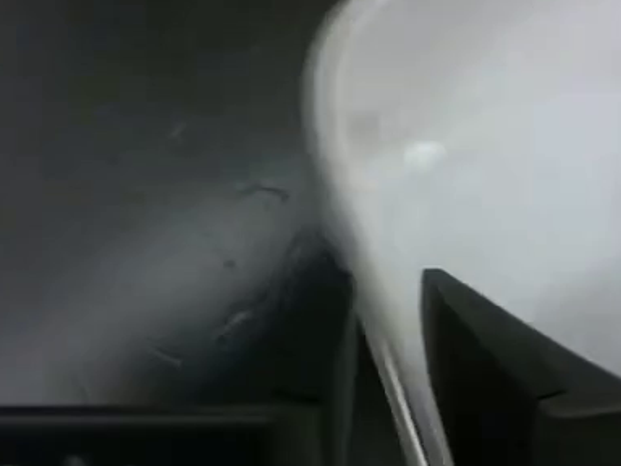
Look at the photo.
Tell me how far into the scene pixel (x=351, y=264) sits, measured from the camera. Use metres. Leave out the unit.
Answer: 0.160
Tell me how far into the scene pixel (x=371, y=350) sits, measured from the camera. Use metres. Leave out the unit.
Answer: 0.156
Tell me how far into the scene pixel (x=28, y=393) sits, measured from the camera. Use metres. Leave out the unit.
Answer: 0.150
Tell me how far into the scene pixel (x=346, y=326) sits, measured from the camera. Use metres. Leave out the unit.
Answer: 0.082
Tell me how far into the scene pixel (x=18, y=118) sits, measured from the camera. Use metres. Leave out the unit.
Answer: 0.158
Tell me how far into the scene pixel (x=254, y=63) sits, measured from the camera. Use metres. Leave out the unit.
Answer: 0.165
